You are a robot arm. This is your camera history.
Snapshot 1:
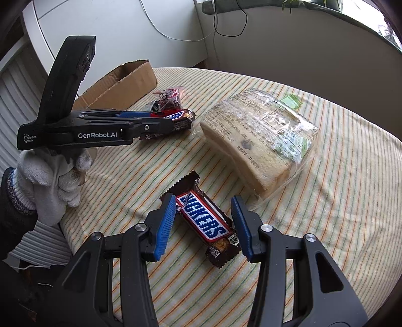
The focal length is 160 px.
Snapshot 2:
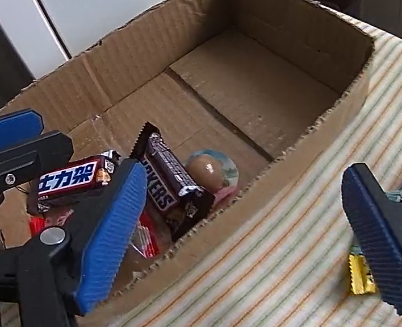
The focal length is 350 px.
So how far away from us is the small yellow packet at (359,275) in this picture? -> 181 millimetres
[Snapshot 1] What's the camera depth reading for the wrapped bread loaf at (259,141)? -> 124 millimetres
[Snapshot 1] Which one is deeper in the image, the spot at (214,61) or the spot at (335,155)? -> The spot at (214,61)
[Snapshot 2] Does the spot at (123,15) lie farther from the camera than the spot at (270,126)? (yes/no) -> Yes
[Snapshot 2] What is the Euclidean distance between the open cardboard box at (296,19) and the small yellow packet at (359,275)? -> 192 millimetres
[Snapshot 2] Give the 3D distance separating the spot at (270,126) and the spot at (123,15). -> 192 millimetres
